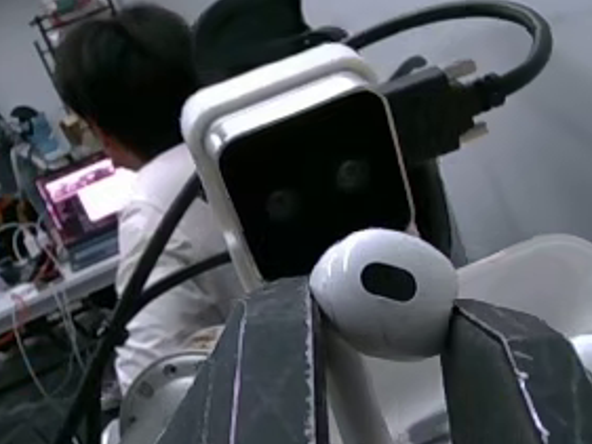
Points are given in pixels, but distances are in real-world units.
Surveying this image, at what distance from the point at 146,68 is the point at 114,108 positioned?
0.222 ft

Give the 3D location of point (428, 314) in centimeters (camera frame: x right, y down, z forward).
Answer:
(1.5, 1.1, 9.5)

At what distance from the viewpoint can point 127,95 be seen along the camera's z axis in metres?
1.088

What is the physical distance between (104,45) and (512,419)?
1.077 m

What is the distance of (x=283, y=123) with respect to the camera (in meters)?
0.174

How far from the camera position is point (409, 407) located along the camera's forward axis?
0.364 feet

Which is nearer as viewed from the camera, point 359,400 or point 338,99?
point 359,400

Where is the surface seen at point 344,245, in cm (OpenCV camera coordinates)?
(0.6, 0.3, 10.2)

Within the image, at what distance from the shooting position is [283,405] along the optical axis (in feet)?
0.223

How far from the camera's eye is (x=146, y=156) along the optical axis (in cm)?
113.6

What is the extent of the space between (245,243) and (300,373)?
0.112 m

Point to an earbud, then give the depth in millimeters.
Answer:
(382,291), 96 millimeters

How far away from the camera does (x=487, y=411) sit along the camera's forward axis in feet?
0.251

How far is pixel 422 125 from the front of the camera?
7.65 inches

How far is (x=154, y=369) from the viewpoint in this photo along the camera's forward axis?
0.262 meters
